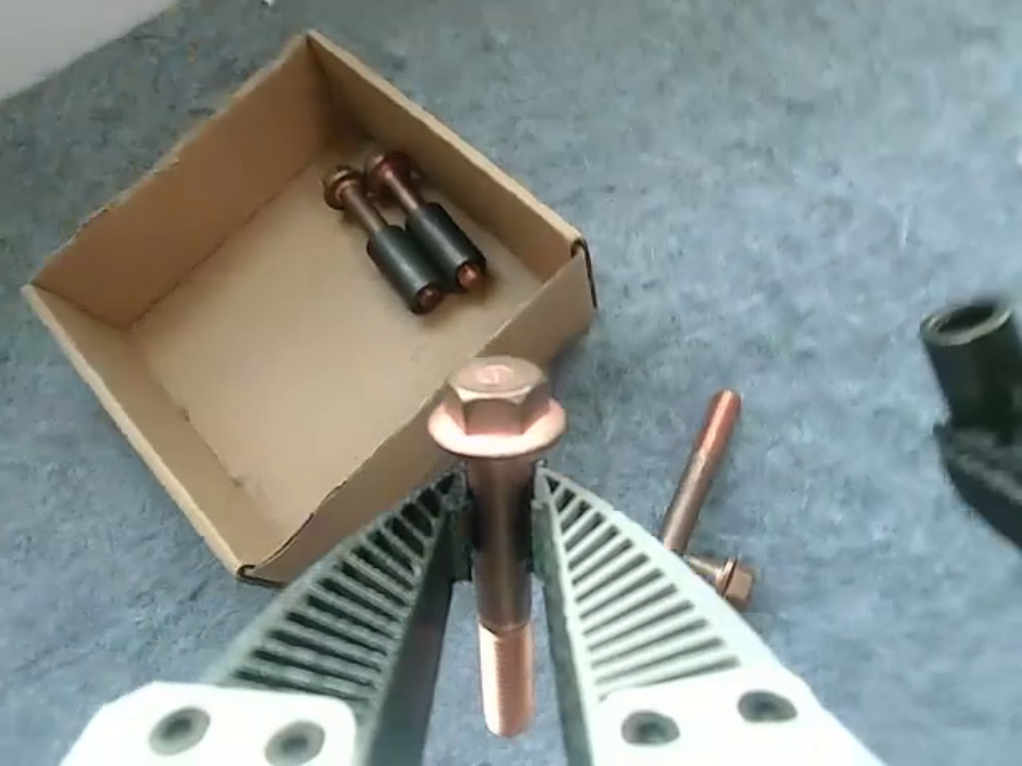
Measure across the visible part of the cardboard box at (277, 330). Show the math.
Real size: about 15.0 cm
Edges: (139, 453), (478, 154)
Apparent size = sqrt((478 - 139)^2 + (453 - 154)^2) = 452 px
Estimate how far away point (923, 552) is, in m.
0.230
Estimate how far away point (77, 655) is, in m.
0.265
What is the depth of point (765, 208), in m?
0.282
